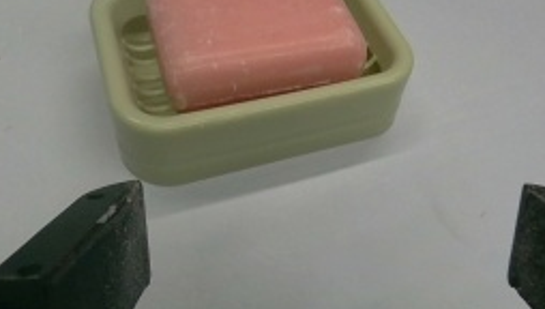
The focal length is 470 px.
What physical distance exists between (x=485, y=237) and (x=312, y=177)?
7.4cm

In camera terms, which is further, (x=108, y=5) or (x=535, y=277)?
(x=108, y=5)

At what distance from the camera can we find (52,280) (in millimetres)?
63

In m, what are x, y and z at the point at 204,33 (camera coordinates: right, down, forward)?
(-0.024, -0.043, 0.170)

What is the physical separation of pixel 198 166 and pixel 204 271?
0.040 metres

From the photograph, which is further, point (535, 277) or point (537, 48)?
point (537, 48)

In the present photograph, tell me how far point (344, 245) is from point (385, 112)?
2.35 inches

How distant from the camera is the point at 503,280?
174 millimetres

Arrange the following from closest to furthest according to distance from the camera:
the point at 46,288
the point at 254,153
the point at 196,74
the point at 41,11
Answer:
the point at 46,288 → the point at 196,74 → the point at 254,153 → the point at 41,11

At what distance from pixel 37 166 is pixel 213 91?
0.079 m

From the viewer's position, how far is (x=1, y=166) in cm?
18.4

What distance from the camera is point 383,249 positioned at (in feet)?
0.580

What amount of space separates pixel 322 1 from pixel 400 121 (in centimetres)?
6.6

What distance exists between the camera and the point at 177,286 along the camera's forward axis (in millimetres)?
163

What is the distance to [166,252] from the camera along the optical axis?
0.170 metres

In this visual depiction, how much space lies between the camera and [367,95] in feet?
0.599

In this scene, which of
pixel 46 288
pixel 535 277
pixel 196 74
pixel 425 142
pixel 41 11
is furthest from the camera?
pixel 41 11

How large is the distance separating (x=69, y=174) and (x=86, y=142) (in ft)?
0.053

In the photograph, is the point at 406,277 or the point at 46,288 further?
the point at 406,277

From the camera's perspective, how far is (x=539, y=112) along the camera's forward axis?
225 millimetres

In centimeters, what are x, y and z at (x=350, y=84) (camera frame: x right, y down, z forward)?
(3.0, -2.6, 17.9)

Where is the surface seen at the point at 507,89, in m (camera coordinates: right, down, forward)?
(0.118, -0.033, 0.232)

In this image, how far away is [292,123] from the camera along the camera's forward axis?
0.588ft
